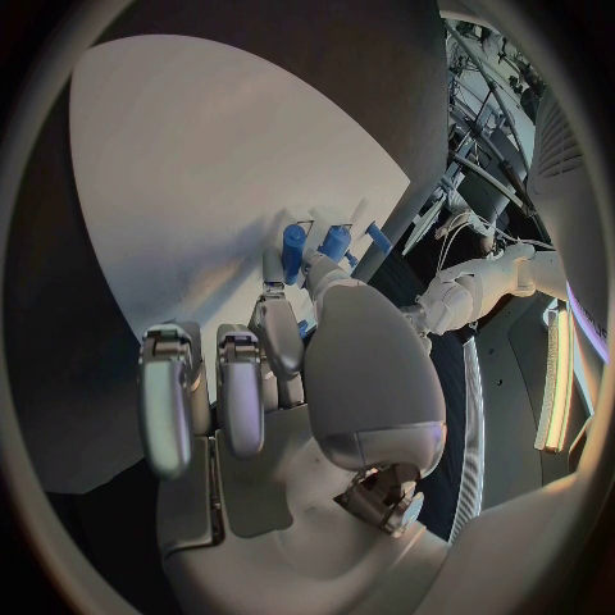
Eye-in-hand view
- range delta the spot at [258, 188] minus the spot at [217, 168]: 2.4 cm
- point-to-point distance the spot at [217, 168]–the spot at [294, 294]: 17.4 cm
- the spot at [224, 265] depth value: 10.9 cm
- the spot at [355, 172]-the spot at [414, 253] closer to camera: The spot at [355, 172]
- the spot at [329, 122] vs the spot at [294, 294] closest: The spot at [329, 122]
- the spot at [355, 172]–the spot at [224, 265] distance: 13.0 cm
